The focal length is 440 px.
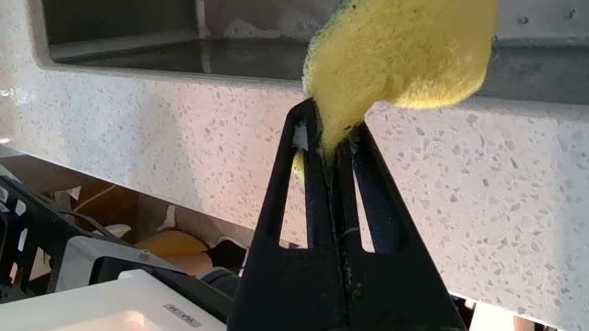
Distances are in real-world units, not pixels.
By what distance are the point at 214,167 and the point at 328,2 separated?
0.248 meters

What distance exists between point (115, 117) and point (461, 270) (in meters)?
0.286

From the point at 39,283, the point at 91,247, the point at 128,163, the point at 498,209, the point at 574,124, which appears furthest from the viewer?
the point at 39,283

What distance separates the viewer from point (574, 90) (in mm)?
219

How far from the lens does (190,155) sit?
0.323m

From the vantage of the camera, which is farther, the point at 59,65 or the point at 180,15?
the point at 180,15

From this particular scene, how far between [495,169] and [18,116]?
1.558ft

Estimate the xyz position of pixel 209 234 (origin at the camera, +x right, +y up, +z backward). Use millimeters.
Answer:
(-331, -266, -1746)

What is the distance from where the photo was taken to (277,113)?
0.267 metres

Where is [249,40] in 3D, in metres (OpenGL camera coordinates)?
(-0.054, 0.151, -0.522)

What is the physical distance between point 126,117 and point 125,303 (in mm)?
160

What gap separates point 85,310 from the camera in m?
0.353

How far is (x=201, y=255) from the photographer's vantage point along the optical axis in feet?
5.341

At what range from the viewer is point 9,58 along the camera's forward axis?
44.7 cm

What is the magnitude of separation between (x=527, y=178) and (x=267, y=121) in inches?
5.70

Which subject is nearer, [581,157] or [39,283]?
[581,157]

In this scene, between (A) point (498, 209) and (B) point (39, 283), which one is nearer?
(A) point (498, 209)

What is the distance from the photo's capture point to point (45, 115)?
1.420 ft

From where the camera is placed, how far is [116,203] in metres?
1.748

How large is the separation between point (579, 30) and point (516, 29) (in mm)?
45

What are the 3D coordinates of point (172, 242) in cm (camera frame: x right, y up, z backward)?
(-45.2, -28.3, -165.2)

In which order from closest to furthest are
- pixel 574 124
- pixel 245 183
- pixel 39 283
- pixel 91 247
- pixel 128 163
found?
pixel 574 124, pixel 245 183, pixel 128 163, pixel 91 247, pixel 39 283

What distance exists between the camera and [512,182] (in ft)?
0.665
